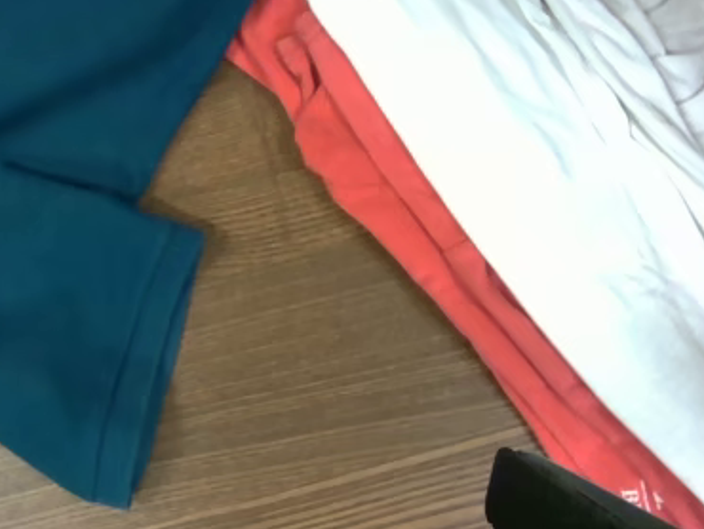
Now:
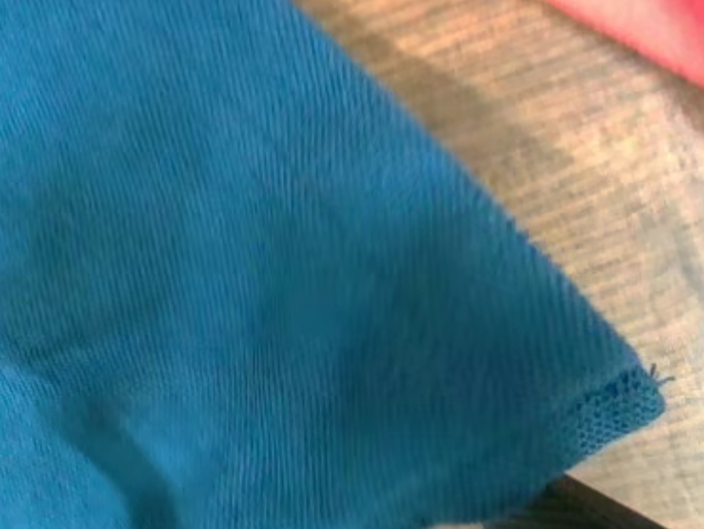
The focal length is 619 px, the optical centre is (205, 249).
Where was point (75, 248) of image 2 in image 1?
[98, 112]
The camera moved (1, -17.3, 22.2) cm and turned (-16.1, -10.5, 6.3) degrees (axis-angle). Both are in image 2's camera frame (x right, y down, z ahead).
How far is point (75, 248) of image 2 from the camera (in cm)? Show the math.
Same point in image 1: (98, 112)
Lens distortion: small
Without the rotation = (98, 112) rotated by (16.1, 10.5, -6.3) degrees = (182, -76)
Parallax in y = -76 − 248 = -324 px
Pixels from centre = -76 − 249 = -325 px
Depth = (focal length × move down − pixels from centre × move ahead) / parallax = (619 × (-17.3) − (-325) × 22.2) / (-324) = (-10708.7 − (-7215)) / (-324) = -3493.7 / (-324) = 10.8 cm
